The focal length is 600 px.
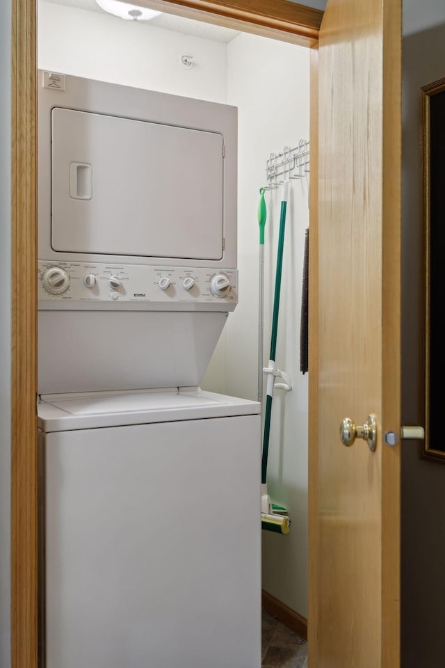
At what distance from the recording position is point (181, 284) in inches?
78.8

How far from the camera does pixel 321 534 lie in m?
1.74

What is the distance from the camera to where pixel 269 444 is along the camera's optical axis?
110 inches

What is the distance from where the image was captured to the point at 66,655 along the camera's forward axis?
1591 millimetres

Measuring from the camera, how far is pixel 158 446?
174 cm

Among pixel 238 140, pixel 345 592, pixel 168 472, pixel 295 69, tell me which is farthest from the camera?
pixel 238 140

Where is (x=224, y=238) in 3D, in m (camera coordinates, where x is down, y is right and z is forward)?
(-0.33, 0.01, 2.08)

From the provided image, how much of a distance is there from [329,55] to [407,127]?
0.34 m

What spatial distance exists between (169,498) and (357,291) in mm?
821

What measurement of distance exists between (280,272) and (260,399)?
1.94 ft

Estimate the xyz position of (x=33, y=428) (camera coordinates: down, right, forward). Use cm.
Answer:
(24, -48, 151)

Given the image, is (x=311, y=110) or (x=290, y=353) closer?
(x=311, y=110)

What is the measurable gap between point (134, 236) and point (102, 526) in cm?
89

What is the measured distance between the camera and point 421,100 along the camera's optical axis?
6.00ft

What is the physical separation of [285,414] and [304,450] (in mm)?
201

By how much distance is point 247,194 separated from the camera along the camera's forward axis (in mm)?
2988

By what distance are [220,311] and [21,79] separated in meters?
0.99

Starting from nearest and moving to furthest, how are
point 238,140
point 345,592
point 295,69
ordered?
point 345,592
point 295,69
point 238,140

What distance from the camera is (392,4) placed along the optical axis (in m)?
1.25

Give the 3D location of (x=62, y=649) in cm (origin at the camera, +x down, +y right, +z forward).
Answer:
(84, -42, 158)

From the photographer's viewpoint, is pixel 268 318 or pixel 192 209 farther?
pixel 268 318

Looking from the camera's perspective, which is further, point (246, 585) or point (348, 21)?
point (246, 585)

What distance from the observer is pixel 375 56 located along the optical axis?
1.29 meters
